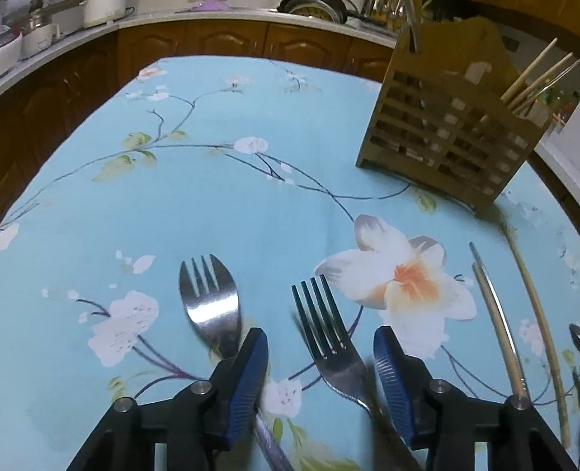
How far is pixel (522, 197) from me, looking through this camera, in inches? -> Around 12.1 inches
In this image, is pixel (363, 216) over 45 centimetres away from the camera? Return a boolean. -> False
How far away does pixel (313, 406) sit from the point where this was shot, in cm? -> Around 10.9 centimetres
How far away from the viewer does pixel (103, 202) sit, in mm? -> Around 168 millimetres
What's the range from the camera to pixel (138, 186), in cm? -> Around 18.4 centimetres
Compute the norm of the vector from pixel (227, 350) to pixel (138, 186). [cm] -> Around 13.8 centimetres
